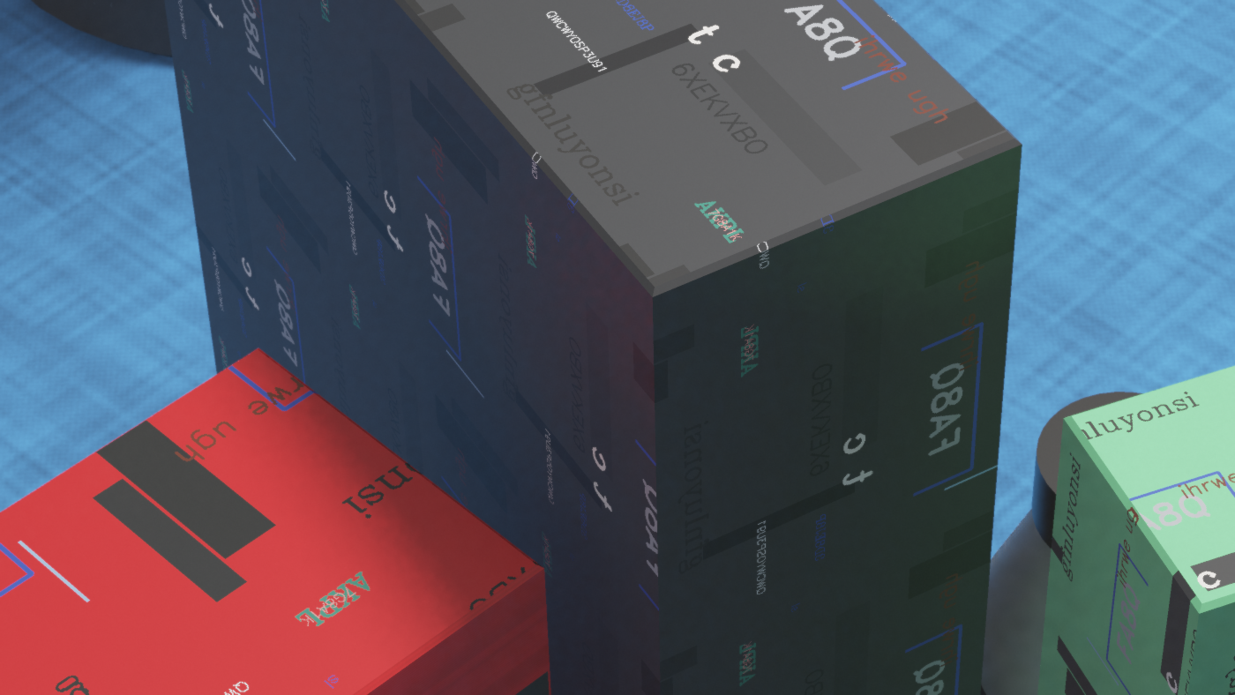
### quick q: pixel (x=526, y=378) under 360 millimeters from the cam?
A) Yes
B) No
B

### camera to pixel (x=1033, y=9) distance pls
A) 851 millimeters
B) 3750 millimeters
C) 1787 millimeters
A

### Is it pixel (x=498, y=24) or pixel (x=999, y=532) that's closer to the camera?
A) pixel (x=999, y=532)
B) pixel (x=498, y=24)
B

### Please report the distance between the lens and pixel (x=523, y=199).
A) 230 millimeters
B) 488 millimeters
B

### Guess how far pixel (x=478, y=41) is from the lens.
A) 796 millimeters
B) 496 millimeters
B

